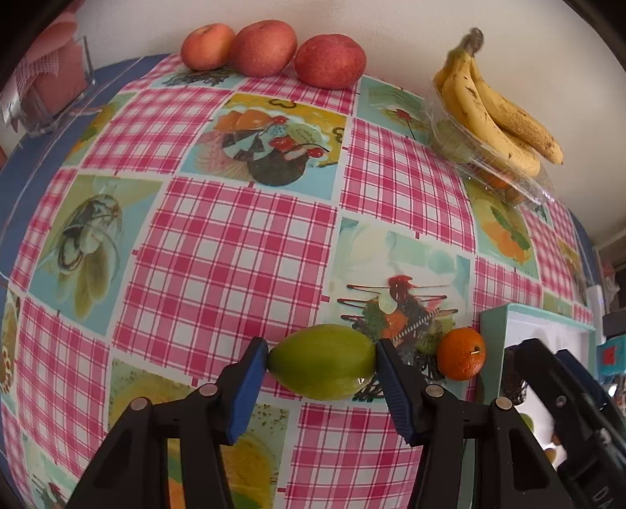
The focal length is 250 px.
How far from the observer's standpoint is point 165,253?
0.132m

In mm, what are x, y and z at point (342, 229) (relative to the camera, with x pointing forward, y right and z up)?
(158, 19, 16)

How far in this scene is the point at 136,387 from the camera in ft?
0.324

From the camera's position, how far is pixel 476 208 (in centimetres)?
19.6

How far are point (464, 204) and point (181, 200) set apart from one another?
0.232 meters

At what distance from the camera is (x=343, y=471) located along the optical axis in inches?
4.02

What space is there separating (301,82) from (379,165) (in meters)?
0.146

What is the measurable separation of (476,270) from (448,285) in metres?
0.036

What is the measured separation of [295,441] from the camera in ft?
0.350

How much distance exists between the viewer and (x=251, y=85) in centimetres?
21.1

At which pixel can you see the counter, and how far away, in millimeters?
(242, 251), 142 millimeters

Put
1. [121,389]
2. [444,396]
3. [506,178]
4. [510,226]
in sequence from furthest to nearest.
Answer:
[510,226], [506,178], [121,389], [444,396]

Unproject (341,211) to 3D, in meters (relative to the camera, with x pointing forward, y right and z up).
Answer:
(0.162, 0.019, 0.029)

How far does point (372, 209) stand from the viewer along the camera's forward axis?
0.546 ft

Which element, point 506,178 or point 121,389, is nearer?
point 121,389

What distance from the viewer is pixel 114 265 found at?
0.400 feet

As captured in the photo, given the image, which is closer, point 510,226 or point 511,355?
point 511,355

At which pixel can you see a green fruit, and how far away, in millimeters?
(322, 361), 94 millimeters

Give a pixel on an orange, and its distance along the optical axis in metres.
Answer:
[460,353], 0.118 metres

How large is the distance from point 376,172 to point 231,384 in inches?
6.77
